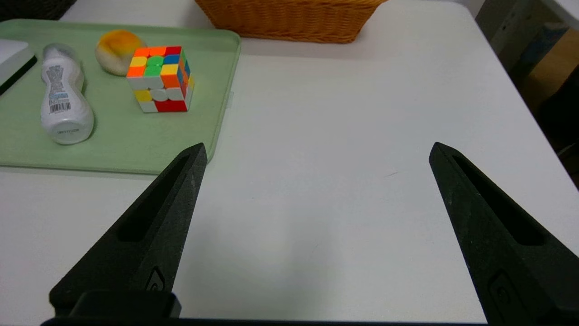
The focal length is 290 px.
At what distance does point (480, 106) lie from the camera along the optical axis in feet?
1.28

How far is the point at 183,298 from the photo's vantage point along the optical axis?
0.24 meters

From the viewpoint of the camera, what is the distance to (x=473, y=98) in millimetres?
399

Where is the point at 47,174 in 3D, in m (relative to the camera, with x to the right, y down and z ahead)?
(-0.261, 0.010, 0.310)

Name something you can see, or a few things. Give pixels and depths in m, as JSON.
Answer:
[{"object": "cube", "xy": [160, 77], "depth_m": 0.322}]

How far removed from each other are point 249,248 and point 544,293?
0.23 meters

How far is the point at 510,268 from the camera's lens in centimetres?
7.2

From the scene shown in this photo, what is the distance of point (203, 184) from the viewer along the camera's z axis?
309 mm

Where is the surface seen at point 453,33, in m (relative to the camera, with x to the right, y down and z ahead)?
(0.273, -0.222, 0.492)

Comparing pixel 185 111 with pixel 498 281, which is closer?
pixel 498 281

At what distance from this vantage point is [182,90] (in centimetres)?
34.6

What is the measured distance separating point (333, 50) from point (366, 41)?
0.06 meters

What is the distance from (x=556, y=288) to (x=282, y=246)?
0.743ft

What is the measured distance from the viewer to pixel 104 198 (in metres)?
0.30

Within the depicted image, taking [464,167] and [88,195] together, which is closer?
[464,167]

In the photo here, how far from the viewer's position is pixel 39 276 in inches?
9.91

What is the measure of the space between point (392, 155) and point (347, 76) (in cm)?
14.6

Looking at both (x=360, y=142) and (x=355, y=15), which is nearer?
(x=360, y=142)
